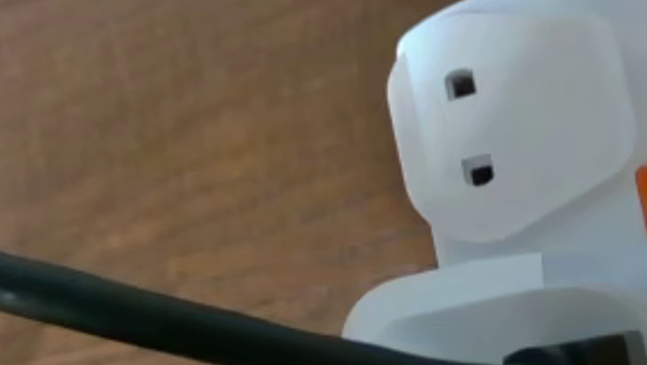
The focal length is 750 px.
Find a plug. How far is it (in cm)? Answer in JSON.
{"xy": [510, 92], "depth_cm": 14.9}
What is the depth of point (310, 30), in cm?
19.3
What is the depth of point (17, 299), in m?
0.06
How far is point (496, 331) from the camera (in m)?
0.12
